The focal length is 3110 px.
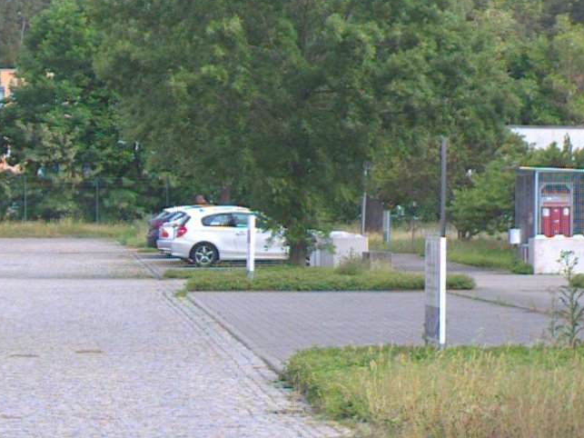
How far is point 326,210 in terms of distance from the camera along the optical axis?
66.4 meters

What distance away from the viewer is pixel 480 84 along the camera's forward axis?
66.3 meters

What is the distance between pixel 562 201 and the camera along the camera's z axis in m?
68.7

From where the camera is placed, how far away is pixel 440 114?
67.6 meters

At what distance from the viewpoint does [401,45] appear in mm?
63754

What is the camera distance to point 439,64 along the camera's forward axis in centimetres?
6439

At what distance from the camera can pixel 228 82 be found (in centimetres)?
6428

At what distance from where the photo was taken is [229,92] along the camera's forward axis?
211ft
